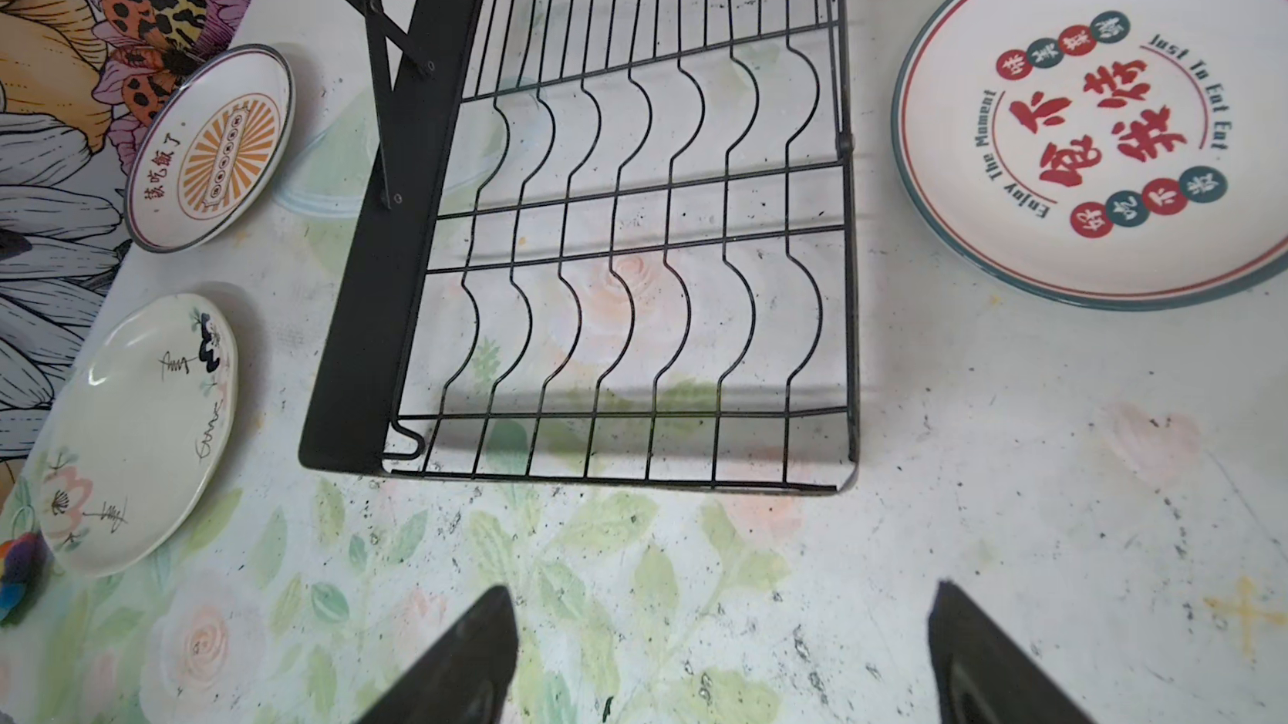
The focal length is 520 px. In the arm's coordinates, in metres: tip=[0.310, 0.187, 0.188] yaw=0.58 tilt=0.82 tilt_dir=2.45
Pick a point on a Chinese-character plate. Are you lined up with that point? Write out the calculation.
Chinese-character plate: at (1139, 122)
Going straight down, the gripper lands at: (823, 537)
Offset right in the image ~ 0.171 m
Offset up in the image ~ 0.186 m
Image right, in the arm's axes = (cos(yaw), sin(yaw)) = (cos(0.58), sin(0.58)) = (0.836, 0.548)
Image up, in the arm's axes = (-sin(yaw), cos(yaw)) = (-0.548, 0.836)
Move = offset right * image right + offset up * image up = 0.171 * (0.836, 0.548) + 0.186 * (-0.548, 0.836) = (0.041, 0.249) m
New position = tip + move = (0.310, 0.187) + (0.041, 0.249) = (0.351, 0.436) m
Distance to move = sqrt(0.041**2 + 0.249**2) = 0.252 m
Lined up (within 0.02 m)? 0.252 >= 0.02, so no
